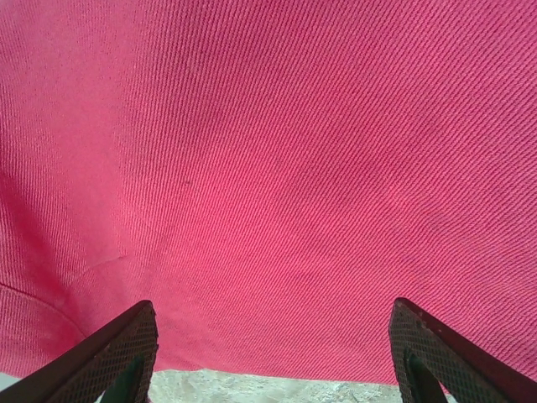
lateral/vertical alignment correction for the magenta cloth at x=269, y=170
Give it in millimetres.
left by 1, up by 23
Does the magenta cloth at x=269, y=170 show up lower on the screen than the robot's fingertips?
no
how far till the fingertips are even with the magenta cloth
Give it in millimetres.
59
